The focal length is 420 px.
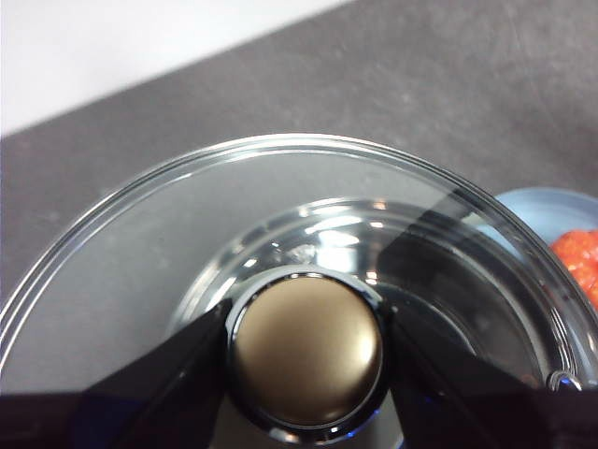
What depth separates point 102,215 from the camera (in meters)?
0.161

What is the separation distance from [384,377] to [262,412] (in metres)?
0.031

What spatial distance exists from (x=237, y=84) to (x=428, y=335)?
615 millimetres

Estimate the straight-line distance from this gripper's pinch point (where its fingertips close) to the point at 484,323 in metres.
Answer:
0.080

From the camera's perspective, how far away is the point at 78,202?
53.0 cm

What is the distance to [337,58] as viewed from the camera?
672 millimetres

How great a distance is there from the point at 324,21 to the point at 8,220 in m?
0.575

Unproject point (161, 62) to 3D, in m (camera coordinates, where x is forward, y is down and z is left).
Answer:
(0.651, -0.249, 0.221)

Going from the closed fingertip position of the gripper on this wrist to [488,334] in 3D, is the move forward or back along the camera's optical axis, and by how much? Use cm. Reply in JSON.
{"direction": "forward", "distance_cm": 3.4}

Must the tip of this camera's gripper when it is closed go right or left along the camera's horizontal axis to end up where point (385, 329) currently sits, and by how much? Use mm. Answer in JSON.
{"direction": "right", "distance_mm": 21}

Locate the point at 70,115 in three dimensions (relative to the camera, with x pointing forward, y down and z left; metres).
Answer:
(0.637, -0.164, 0.351)

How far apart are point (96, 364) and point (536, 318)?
0.376 metres

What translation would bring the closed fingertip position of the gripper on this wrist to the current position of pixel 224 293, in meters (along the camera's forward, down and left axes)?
(0.045, 0.002, 0.034)

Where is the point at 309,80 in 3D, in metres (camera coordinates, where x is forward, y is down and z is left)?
(0.643, -0.218, -0.006)

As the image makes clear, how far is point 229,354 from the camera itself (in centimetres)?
10.4

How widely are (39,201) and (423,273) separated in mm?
527

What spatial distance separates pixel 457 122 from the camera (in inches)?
22.25

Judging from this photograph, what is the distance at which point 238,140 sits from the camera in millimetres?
181

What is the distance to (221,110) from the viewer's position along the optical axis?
0.615m

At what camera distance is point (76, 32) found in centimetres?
56.7

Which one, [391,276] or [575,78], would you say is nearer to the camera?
[391,276]

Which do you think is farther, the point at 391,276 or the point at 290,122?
the point at 290,122

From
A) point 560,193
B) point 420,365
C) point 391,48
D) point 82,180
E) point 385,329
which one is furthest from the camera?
point 391,48

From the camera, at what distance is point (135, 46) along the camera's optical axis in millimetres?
618

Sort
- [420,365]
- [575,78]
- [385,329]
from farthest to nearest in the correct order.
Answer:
[575,78]
[385,329]
[420,365]

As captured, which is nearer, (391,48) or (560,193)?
(560,193)

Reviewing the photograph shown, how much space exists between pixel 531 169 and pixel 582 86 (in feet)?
0.622
